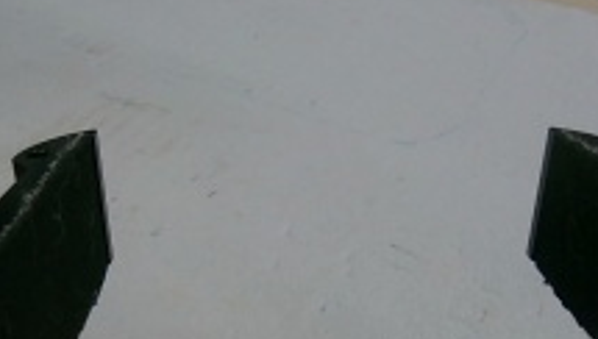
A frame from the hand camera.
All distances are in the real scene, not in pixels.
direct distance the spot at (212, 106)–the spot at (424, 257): 15cm
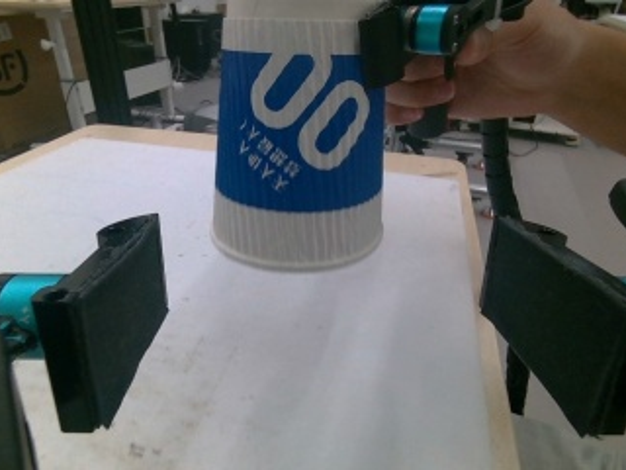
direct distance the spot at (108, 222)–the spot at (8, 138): 229cm
